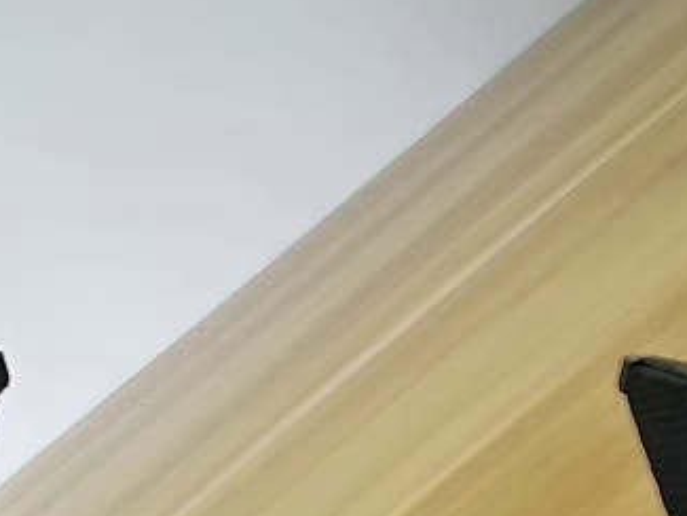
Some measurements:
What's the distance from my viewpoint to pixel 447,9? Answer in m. About 0.656 m
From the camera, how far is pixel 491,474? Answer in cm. About 20.6 cm
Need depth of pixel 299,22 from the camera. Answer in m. About 0.611 m
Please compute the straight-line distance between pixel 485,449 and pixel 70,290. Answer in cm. About 46.4 cm
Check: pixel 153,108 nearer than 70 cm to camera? Yes
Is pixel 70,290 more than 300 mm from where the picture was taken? Yes
